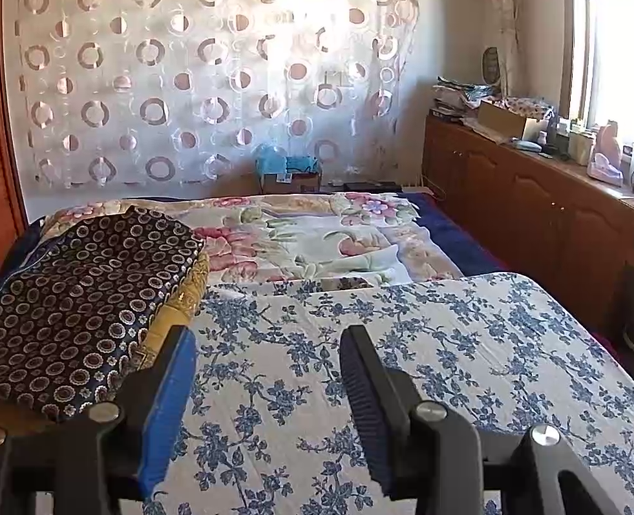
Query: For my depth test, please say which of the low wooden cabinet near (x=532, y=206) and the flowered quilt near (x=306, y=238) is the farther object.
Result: the low wooden cabinet
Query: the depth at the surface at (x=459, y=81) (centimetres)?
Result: approx. 209.8 centimetres
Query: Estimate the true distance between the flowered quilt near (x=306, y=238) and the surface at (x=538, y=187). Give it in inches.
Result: approx. 41.1 inches
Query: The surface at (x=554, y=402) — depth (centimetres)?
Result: approx. 35.8 centimetres
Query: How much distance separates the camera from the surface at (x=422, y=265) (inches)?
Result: approx. 44.5 inches
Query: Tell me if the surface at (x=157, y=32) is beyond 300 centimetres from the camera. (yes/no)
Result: no
